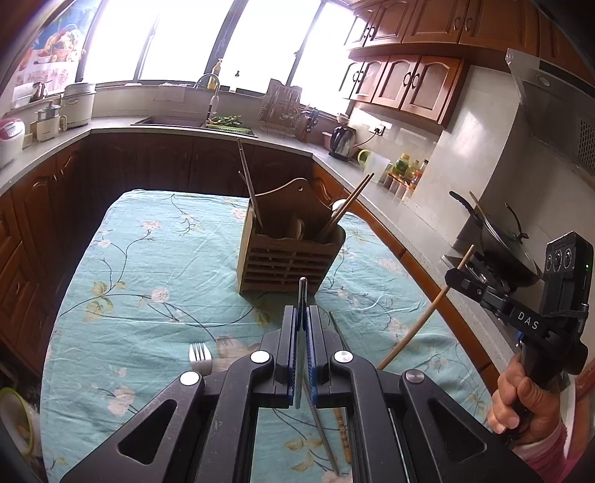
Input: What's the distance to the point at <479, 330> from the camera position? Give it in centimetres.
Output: The camera is 49.2 cm from the point at <479, 330>.
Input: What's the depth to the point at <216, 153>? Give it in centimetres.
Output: 115.8 cm, roughly.
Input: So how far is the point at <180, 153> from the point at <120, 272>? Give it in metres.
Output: That's roughly 1.075 m.
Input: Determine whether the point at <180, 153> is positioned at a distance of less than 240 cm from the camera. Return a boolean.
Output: True
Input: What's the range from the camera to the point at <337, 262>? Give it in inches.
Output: 22.8 in.
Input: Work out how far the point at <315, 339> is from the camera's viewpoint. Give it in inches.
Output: The depth is 3.6 in.
